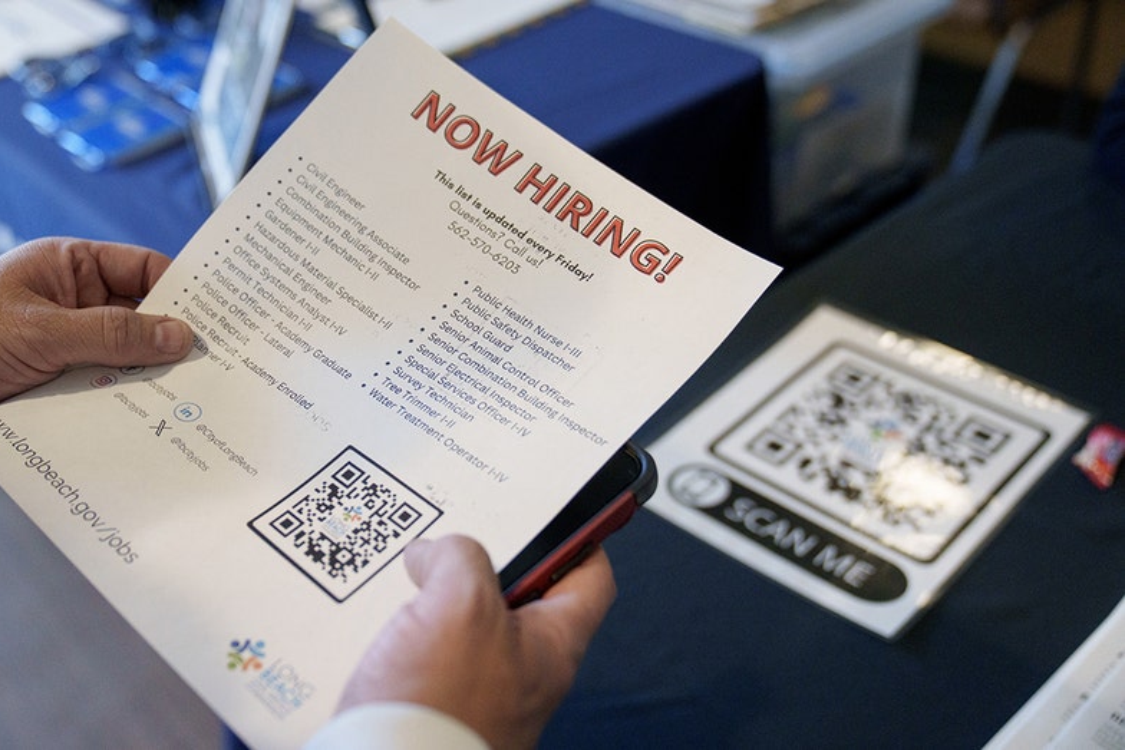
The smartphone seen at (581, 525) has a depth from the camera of 0.742 m.
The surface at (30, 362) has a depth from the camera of 0.795 m.
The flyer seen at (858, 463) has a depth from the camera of 0.953 m.
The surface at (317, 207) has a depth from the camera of 0.799 m.
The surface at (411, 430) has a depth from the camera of 0.744 m.
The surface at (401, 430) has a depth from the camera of 0.745 m.
